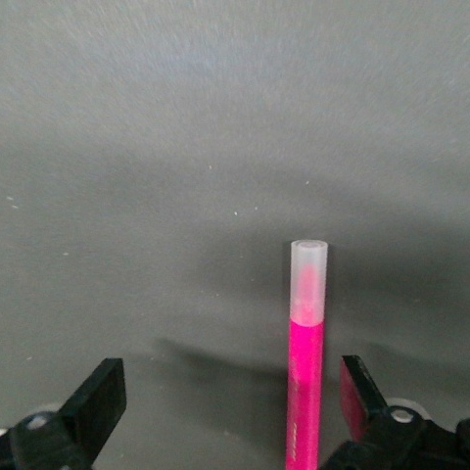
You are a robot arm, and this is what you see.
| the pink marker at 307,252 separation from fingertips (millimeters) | 65 |
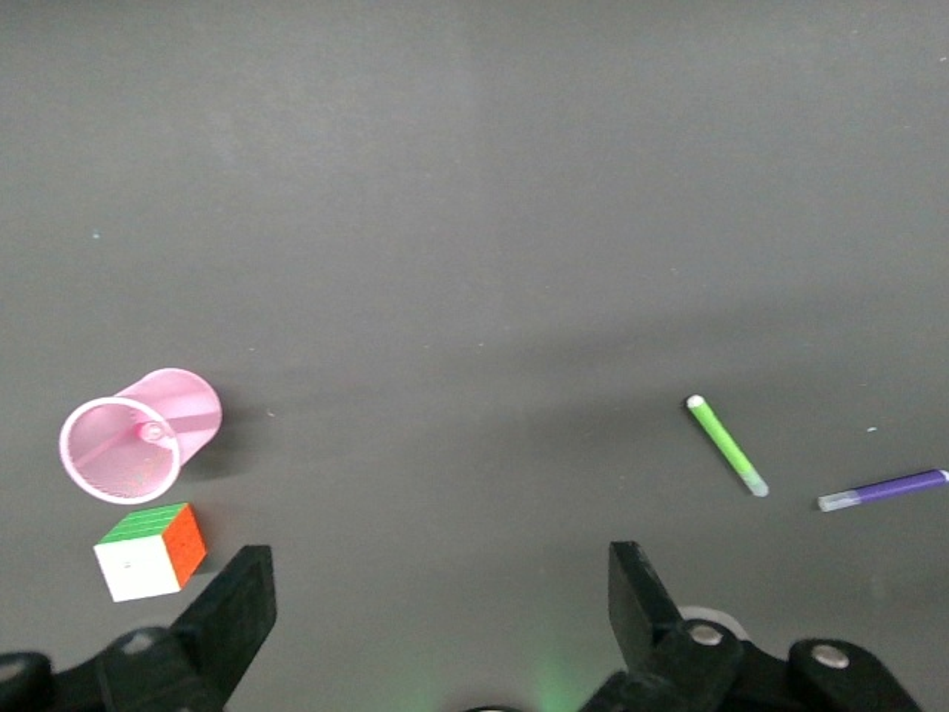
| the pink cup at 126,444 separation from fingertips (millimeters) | 447 |
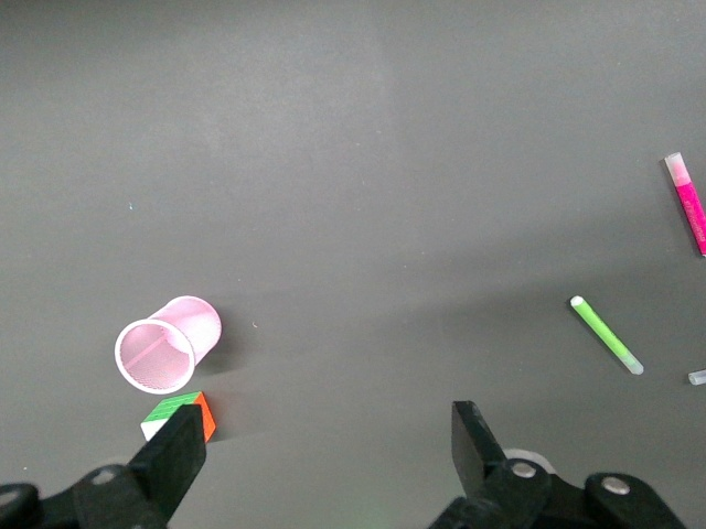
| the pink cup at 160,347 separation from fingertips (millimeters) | 439 |
